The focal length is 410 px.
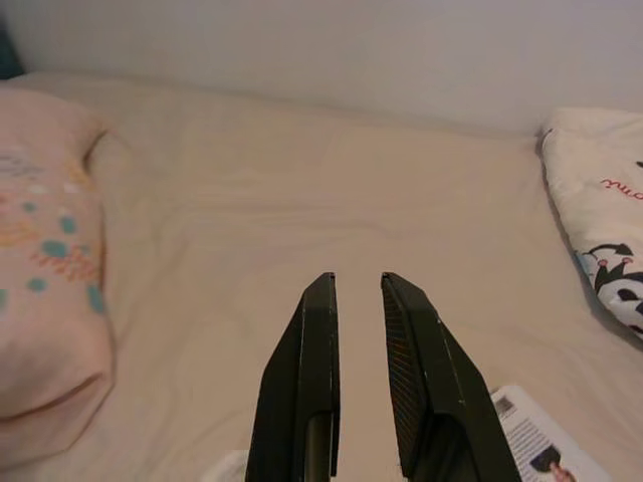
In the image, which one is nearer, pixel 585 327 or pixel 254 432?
pixel 254 432

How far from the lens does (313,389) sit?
6.8cm

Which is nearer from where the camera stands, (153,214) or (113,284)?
(113,284)

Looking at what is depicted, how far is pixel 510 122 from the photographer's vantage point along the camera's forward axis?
834mm

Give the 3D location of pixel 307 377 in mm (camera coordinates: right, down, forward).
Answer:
(-2, 24, 71)

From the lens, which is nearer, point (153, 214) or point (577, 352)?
point (577, 352)

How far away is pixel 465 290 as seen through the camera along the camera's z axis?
533mm

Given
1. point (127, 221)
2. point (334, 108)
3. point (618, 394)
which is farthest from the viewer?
point (334, 108)

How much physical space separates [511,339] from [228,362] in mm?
327

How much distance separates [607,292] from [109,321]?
0.600m

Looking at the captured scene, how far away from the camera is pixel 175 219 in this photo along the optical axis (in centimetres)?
61.2

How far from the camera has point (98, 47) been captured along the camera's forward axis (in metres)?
0.909

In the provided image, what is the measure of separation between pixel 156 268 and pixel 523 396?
1.496 feet

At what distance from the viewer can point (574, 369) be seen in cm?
45.3

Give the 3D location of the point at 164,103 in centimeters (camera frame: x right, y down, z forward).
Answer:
(-33.5, -28.2, 86.8)

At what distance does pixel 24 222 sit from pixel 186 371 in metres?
0.240

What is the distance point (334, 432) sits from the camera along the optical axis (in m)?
0.067

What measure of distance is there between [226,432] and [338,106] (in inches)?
27.39

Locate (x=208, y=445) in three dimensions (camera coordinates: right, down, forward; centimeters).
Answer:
(-10.5, 19.4, 37.8)

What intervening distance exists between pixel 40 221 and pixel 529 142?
84.4 cm

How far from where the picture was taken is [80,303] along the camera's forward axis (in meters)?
0.414

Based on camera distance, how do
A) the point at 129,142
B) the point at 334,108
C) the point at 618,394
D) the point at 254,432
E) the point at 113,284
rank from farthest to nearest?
1. the point at 334,108
2. the point at 129,142
3. the point at 113,284
4. the point at 618,394
5. the point at 254,432

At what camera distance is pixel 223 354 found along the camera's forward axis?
1.474 feet
